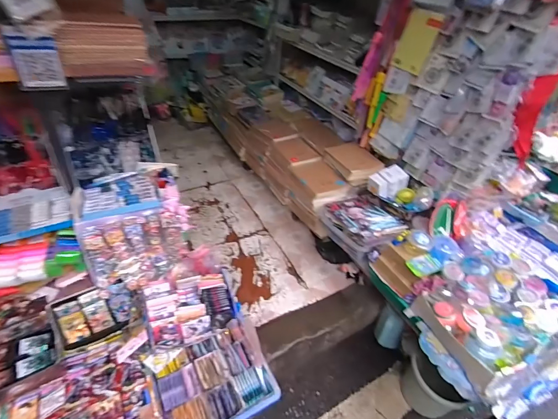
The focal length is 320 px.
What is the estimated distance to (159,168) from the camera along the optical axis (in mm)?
1214

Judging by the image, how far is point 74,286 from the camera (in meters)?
1.118

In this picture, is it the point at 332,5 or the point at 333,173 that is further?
the point at 332,5

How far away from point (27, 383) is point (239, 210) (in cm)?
114.1

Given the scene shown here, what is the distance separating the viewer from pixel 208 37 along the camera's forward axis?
2.518m

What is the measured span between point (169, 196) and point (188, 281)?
1.077 ft

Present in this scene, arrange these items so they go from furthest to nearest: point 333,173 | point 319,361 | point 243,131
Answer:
point 243,131 → point 333,173 → point 319,361

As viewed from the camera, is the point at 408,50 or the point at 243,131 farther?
the point at 243,131

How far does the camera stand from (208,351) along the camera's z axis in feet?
3.736

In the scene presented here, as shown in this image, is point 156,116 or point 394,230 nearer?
point 394,230

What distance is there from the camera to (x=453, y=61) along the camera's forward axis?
44.21 inches

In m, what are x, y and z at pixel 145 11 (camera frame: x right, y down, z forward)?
(-0.895, -1.330, 2.096)

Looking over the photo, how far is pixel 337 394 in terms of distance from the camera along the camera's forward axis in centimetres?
134.5

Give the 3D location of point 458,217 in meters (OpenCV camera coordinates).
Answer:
(0.771, 0.034, 1.360)

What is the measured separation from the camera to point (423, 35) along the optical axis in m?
1.165

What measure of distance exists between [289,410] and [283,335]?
26.8 centimetres

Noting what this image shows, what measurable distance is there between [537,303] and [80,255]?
158.8cm

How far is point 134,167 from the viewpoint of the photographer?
1202 mm

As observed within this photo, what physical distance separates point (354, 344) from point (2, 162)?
4.918ft

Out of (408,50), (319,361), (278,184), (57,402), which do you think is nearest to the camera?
(57,402)

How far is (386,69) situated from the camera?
133.0 centimetres

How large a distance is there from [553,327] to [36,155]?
1.827 m

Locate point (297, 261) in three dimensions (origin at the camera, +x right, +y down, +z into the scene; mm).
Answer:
(95, 265, 1631)
